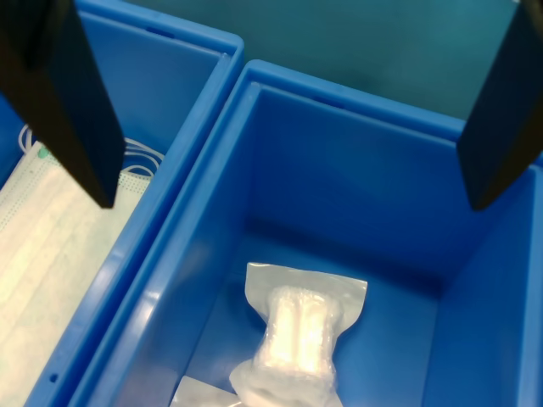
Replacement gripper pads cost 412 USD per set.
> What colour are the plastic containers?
The containers are blue.
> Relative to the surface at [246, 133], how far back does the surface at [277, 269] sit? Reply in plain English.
0.071 metres more distance.
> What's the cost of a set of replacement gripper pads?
A set of replacement gripper pads costs 412 USD.
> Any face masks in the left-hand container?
Yes, there are white face masks with ear loops in it.
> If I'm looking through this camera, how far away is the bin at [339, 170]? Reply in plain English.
Roughly 0.278 metres from the viewpoint.
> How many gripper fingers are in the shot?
Two fingers.
